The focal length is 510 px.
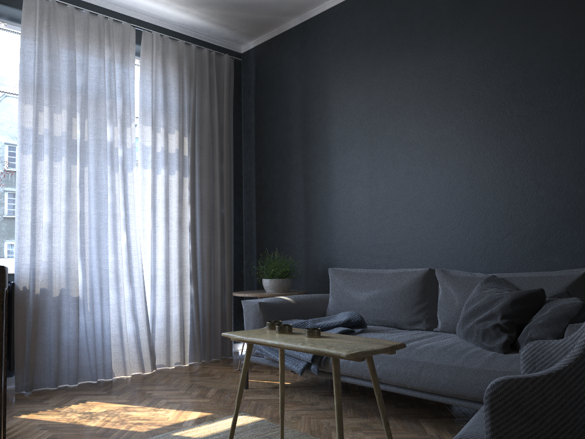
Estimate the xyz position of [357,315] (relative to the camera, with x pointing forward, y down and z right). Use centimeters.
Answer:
(304, 53, 39)

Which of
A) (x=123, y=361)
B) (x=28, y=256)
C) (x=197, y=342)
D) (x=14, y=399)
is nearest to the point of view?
(x=14, y=399)

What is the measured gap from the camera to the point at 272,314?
11.1 feet

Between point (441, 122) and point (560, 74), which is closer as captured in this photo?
point (560, 74)

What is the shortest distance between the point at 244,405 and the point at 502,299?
1590 millimetres

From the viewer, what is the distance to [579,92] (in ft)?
9.17

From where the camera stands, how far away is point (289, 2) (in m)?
4.22

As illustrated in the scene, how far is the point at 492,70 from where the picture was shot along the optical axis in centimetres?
316

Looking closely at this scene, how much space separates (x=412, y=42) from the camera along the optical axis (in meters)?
3.61

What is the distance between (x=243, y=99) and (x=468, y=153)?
2551mm

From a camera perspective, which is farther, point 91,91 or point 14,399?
point 91,91

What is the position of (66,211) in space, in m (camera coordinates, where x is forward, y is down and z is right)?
(3.67, -0.12, -1.64)

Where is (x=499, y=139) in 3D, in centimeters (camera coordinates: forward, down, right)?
(312, -54, 127)

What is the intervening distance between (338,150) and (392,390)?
2138 mm

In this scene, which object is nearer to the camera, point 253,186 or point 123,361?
point 123,361

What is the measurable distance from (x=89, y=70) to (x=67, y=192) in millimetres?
959

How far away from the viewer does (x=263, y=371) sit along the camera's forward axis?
394 cm

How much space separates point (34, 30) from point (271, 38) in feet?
6.69

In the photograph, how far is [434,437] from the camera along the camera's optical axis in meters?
2.42

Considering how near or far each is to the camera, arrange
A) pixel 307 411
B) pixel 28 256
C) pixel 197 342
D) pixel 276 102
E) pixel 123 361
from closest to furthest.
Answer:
pixel 307 411, pixel 28 256, pixel 123 361, pixel 197 342, pixel 276 102

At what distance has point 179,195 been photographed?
4315 mm

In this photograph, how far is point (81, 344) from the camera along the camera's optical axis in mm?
3681

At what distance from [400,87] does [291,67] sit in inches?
49.2
